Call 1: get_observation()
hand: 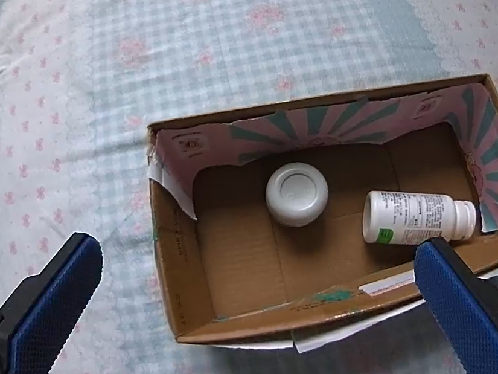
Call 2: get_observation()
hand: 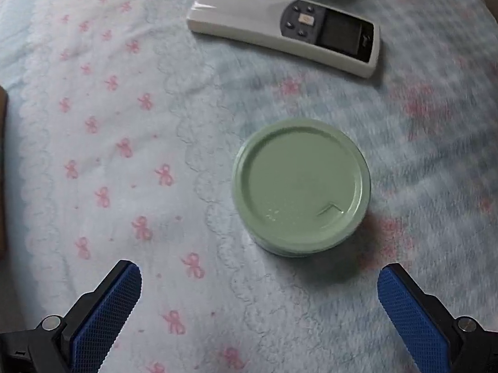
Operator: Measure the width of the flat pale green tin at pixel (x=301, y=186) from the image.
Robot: I'd say 7.1 centimetres.
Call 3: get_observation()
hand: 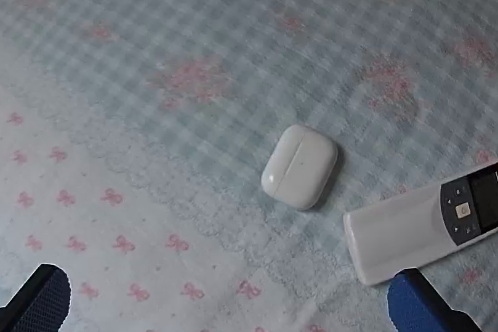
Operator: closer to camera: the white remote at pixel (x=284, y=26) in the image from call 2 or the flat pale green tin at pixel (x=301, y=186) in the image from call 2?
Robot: That would be the flat pale green tin.
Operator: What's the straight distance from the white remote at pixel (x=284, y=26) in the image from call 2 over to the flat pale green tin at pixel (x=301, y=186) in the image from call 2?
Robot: It's about 13.3 centimetres.
